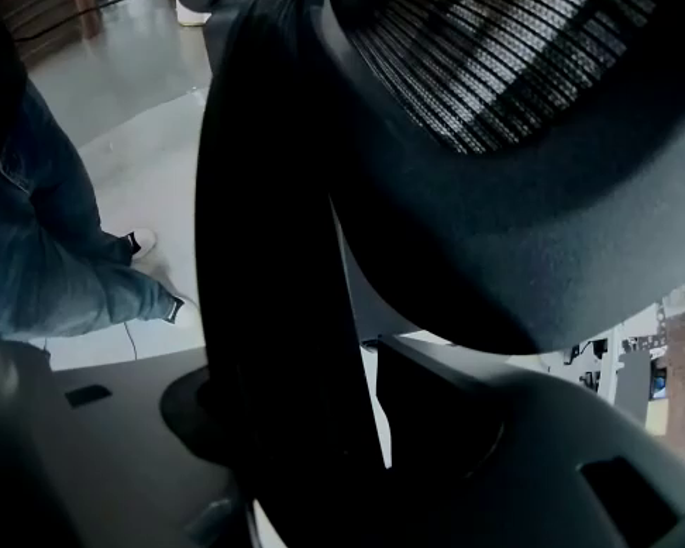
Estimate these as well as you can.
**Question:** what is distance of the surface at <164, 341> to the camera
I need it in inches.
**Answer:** 30.7 inches

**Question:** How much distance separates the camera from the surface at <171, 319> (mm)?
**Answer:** 794 millimeters

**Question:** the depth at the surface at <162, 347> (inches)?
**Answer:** 30.4 inches

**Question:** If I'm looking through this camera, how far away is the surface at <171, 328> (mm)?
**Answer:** 801 millimeters

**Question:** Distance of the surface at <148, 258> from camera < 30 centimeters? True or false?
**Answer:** False

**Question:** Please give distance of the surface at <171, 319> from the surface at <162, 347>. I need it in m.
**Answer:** 0.138 meters

